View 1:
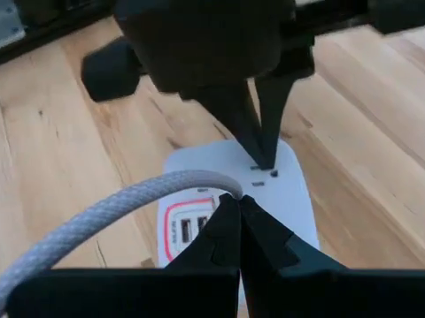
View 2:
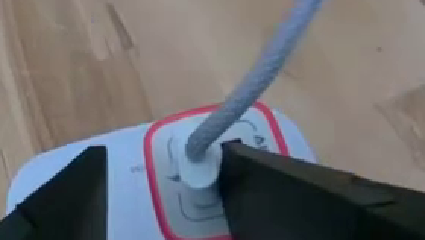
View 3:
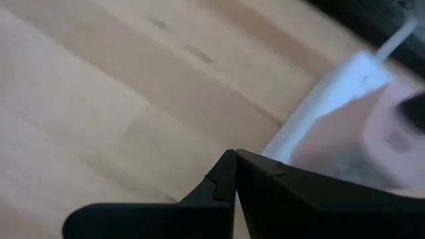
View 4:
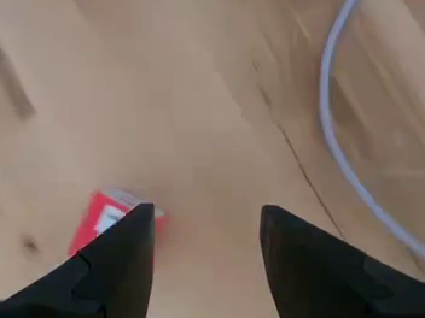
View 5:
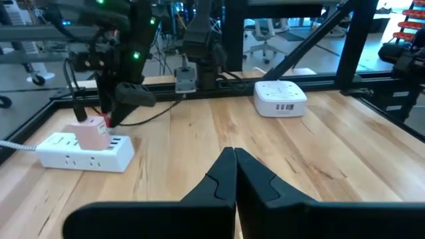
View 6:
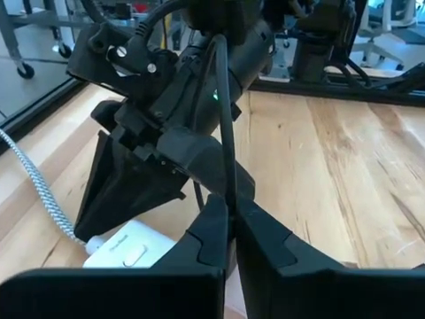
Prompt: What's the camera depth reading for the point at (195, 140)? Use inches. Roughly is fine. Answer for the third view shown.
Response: 6 inches.

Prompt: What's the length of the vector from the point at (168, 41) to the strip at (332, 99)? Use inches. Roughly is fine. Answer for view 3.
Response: 5 inches.

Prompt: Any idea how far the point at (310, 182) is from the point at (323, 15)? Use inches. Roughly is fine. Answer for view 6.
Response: 11 inches.

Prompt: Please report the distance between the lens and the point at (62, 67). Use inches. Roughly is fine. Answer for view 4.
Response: 8 inches.

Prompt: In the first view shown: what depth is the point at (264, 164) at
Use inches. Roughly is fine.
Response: 9 inches.

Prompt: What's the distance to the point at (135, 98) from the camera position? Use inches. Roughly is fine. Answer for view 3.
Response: 6 inches.

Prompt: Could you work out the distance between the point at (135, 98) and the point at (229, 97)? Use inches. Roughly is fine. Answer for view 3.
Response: 3 inches.

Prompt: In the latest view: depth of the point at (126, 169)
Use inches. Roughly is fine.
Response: 7 inches.

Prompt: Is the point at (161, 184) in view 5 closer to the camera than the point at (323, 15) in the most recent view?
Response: Yes.

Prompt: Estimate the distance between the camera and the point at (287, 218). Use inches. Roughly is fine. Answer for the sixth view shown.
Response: 8 inches.

